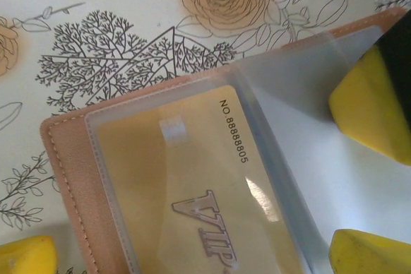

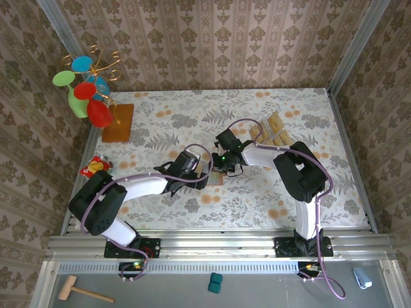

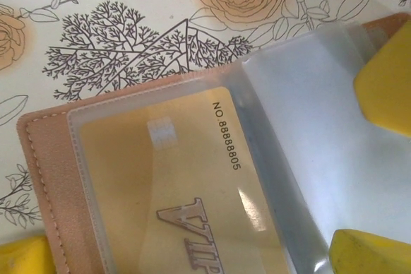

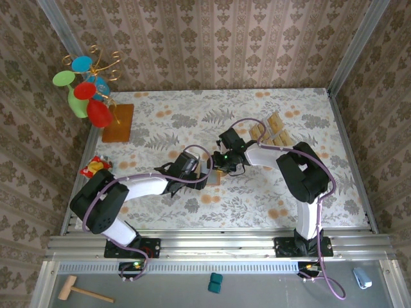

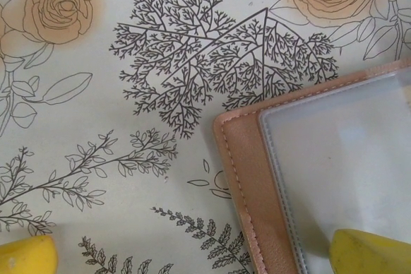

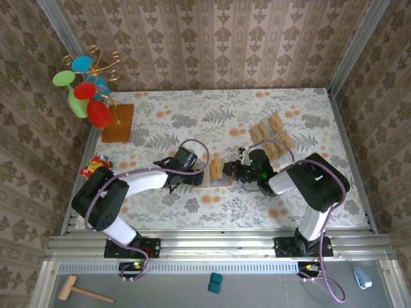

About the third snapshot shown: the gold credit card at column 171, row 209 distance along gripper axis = 0.7 cm
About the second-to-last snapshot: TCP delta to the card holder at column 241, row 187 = 1.8 cm to the right, then 1.4 cm up, then 1.5 cm forward
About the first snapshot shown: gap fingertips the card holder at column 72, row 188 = 4.7 cm
